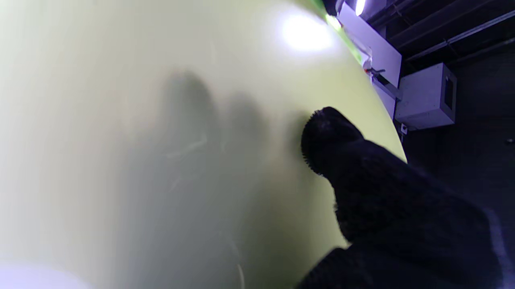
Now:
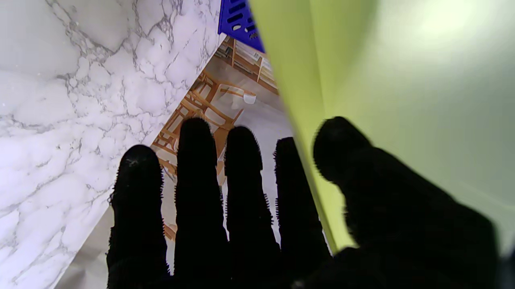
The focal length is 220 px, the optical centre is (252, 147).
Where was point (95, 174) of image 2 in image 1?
out of view
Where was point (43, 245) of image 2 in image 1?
out of view
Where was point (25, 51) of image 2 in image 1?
out of view
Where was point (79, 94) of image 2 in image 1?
out of view
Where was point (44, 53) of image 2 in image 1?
out of view
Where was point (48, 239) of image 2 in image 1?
out of view
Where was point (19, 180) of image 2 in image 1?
out of view
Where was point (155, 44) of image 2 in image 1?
out of view
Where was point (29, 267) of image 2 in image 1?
out of view
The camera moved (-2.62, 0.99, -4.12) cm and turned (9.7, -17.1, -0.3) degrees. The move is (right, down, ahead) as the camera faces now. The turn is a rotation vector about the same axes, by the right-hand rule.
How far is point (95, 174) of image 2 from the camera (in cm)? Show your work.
Same point in image 1: out of view, so can't triangulate
Depth by eye ≈ 33.8 cm
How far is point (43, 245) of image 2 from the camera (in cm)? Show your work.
Same point in image 1: out of view, so can't triangulate
Depth by eye ≈ 29.5 cm
